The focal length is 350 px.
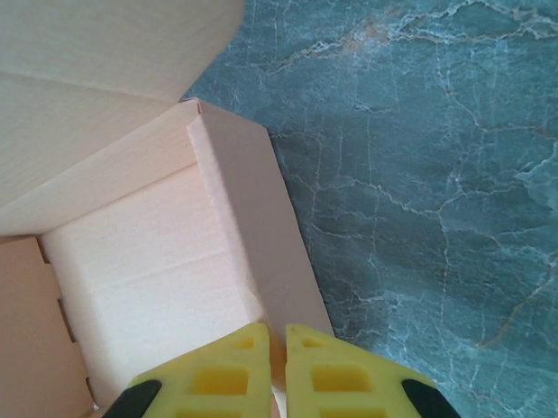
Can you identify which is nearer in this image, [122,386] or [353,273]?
[353,273]

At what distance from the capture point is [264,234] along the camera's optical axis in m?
0.103

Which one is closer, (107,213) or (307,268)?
(307,268)

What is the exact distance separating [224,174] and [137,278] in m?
0.088

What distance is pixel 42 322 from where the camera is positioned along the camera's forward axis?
0.577 ft

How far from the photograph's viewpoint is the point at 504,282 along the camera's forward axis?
0.102 meters

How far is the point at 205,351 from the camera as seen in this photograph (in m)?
0.075

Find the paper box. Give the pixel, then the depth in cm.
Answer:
(150, 257), 14.9 cm

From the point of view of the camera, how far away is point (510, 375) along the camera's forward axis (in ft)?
0.341

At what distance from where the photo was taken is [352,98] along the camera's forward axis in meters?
0.115

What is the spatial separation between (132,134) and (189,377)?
0.195 ft

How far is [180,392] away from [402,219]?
82 mm

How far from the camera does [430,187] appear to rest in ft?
0.354

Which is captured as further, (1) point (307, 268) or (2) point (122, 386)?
(2) point (122, 386)

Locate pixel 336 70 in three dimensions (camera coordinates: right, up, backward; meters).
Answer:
(0.019, 0.046, -0.116)

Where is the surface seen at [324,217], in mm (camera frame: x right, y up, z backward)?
(16, -3, -124)

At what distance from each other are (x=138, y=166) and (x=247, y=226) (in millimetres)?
47

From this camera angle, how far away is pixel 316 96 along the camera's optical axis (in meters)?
0.120
